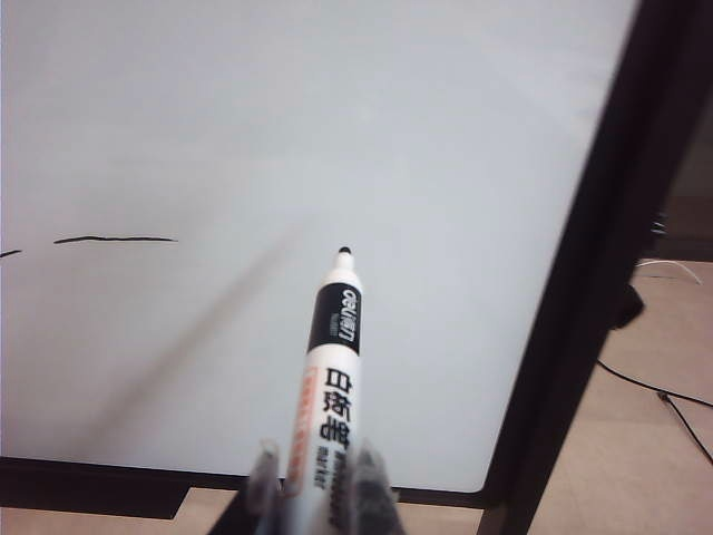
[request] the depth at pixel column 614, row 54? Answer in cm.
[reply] Around 21.6 centimeters.
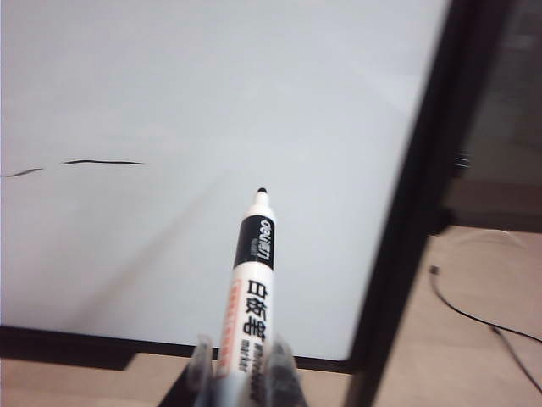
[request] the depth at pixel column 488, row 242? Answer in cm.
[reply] Around 210.5 centimeters.
